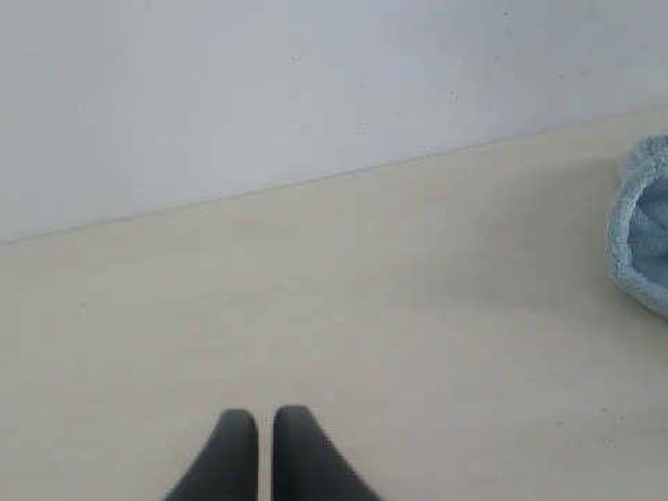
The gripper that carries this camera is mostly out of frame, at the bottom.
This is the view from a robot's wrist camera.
> Fingertips to the towel @ column 664, row 209, what's the distance?
The distance from the fingertips to the towel @ column 664, row 209 is 0.383 m.
